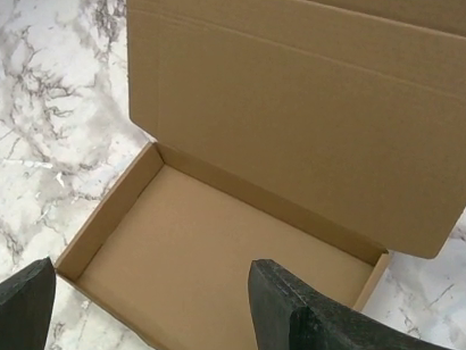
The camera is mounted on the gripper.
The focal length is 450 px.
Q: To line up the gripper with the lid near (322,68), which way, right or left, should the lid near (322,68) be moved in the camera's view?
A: Left
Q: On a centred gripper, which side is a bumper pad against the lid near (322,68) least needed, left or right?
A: Left
